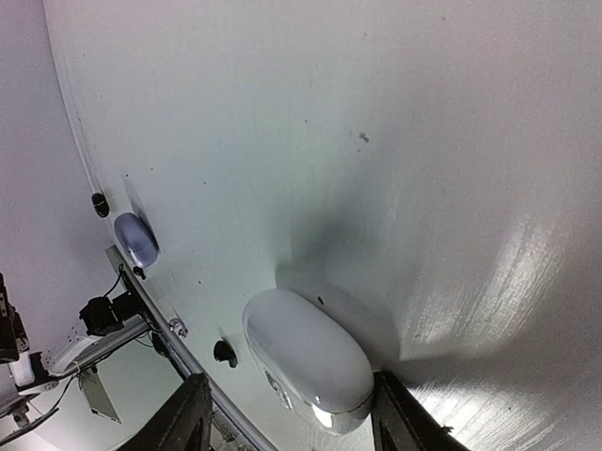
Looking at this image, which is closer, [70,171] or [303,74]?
[303,74]

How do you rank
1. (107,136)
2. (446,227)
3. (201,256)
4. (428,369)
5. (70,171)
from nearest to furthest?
1. (446,227)
2. (428,369)
3. (201,256)
4. (107,136)
5. (70,171)

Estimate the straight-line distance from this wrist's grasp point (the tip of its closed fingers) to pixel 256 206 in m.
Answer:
0.06

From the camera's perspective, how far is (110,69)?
17.5 centimetres

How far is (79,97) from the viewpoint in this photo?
0.34m

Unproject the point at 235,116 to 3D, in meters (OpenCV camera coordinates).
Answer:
(-0.017, -0.032, 0.091)

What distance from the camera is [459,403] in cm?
7.2

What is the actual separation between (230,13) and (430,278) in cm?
8.1

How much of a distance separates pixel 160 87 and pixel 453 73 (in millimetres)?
122

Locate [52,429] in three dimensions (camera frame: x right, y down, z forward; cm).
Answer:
(-134.1, 112.9, 119.0)

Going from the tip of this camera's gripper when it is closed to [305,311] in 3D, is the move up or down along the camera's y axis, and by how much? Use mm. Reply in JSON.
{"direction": "up", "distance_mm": 26}

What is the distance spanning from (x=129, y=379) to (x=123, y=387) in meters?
0.07

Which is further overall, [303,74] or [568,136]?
[303,74]

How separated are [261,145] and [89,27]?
22.3 centimetres

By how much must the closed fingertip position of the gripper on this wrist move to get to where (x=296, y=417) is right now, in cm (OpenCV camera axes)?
(0.2, 8.4, 10.9)

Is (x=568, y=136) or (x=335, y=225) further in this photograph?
(x=335, y=225)

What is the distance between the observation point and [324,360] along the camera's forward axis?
0.08 meters

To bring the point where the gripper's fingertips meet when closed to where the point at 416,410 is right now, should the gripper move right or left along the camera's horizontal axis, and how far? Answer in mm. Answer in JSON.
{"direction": "right", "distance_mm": 31}

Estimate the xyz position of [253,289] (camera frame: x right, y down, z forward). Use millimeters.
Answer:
(-18, 28, 142)

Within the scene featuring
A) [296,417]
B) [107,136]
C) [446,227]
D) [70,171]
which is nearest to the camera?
[446,227]

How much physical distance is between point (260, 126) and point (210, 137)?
3.2cm

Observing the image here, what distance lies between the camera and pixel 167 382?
1.74m

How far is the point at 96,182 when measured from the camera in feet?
1.79

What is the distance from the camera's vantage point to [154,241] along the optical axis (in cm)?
27.2

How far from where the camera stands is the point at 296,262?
10.2cm

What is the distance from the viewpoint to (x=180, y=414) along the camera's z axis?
0.227 ft

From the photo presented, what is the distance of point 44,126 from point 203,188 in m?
0.73
